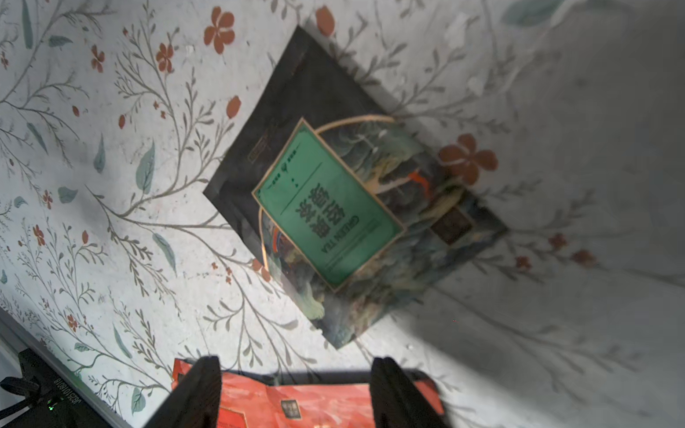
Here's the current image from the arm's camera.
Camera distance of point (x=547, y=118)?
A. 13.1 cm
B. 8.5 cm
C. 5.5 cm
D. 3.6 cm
B.
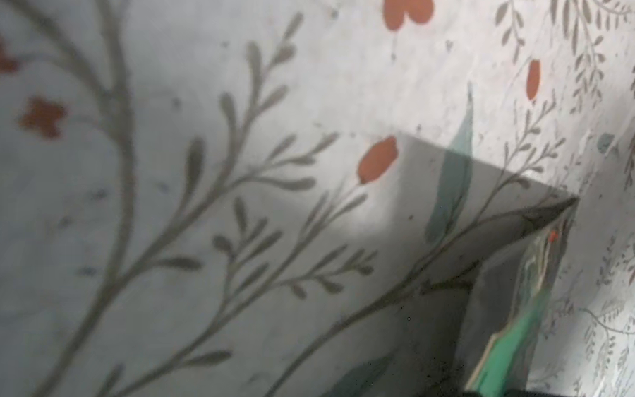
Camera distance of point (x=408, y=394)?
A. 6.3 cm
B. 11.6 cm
B.
